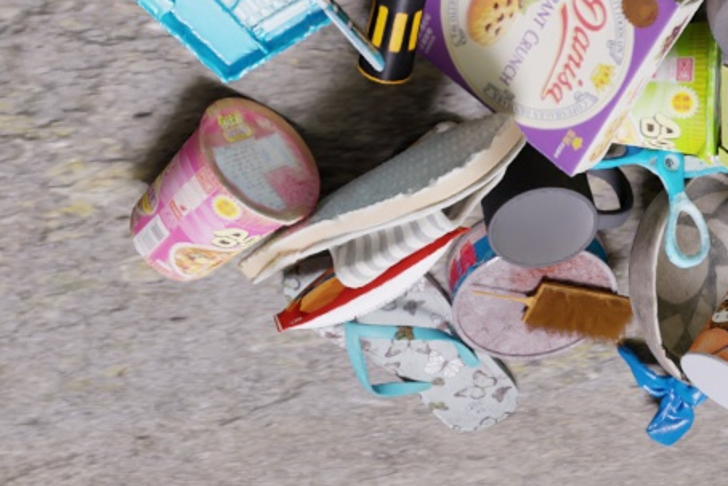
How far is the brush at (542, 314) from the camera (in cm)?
112.8
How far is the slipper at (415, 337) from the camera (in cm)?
117.7
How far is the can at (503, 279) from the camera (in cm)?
115.1
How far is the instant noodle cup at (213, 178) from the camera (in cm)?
100.8
